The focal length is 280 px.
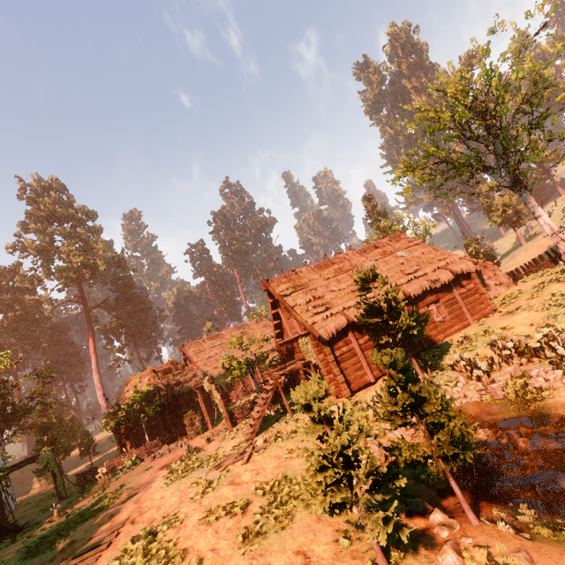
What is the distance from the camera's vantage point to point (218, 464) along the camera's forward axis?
485 inches

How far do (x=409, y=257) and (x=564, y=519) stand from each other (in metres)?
15.7

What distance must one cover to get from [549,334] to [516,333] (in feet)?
8.03

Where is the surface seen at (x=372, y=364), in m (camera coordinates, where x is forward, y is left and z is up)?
(15.23, -4.88, -4.40)

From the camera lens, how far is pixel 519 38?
59.5ft

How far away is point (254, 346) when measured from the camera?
34.9 meters

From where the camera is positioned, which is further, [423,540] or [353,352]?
[353,352]

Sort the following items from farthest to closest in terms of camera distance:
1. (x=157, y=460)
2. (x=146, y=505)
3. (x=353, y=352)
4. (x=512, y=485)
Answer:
(x=157, y=460), (x=353, y=352), (x=146, y=505), (x=512, y=485)

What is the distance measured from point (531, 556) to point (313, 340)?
10556 mm

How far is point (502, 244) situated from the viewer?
61.4 m

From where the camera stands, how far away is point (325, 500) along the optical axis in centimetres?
502

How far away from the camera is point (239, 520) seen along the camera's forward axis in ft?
26.9

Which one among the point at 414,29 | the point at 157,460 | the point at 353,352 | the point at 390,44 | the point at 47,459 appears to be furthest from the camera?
the point at 390,44

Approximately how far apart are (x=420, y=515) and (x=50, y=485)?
126ft

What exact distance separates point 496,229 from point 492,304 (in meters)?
73.2

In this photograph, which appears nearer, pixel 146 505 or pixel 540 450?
pixel 540 450

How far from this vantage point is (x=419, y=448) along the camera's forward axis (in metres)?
5.84

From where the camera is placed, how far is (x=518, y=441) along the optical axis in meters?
8.07

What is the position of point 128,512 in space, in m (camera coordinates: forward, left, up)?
(11.52, 6.28, -9.38)

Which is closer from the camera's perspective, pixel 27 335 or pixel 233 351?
pixel 233 351

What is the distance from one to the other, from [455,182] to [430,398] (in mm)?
82368

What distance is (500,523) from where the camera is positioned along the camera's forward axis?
527 cm

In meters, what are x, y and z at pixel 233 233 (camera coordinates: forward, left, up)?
(79.25, 13.74, 13.74)
